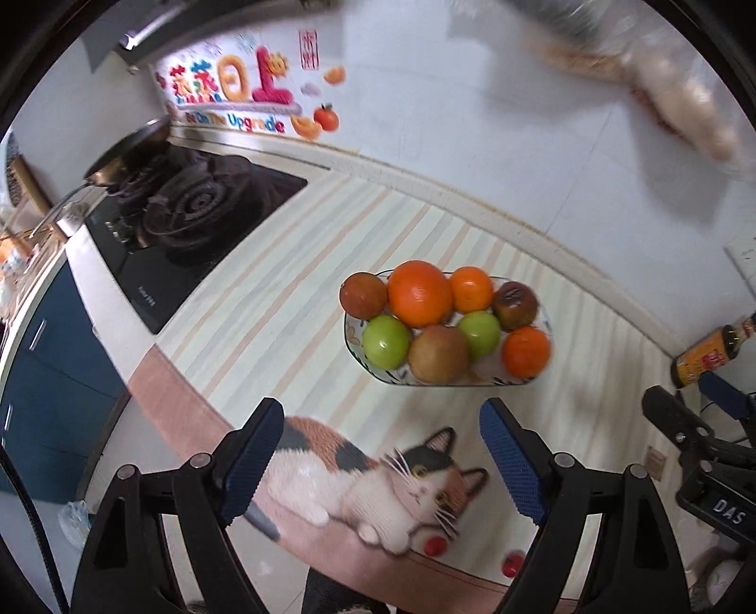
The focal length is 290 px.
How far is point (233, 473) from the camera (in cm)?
6.7
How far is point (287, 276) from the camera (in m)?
0.412
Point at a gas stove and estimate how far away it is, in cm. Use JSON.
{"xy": [189, 208], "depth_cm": 46.0}
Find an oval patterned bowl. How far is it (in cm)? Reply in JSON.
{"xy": [352, 338], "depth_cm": 34.4}
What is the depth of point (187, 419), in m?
0.307
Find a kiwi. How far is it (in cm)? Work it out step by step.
Position in the image: (438, 353)
Edge pixels: (438, 325), (438, 384)
Size in pixels = 384 - 325 = 59 px
True size: about 6.2 cm
Depth = focal length * true size / size in pixels = 290 * 6.2 / 59 = 30.5 cm
